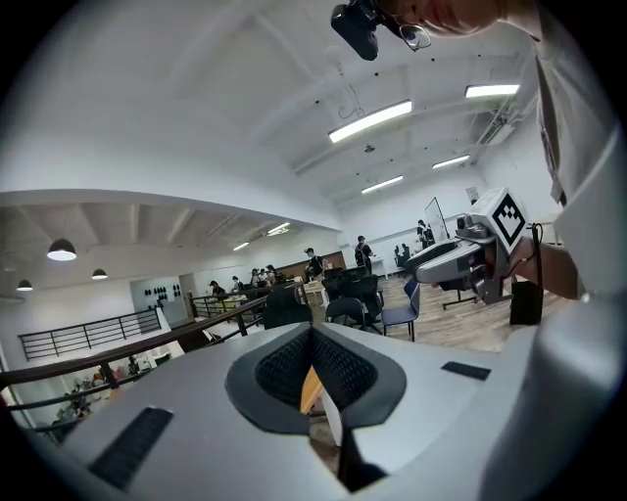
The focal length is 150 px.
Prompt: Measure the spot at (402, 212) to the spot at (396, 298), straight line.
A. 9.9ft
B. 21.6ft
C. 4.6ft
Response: A

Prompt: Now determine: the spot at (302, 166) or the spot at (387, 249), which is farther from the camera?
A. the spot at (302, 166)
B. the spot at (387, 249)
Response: B

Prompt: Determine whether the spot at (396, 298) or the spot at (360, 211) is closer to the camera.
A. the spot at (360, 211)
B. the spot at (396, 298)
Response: B

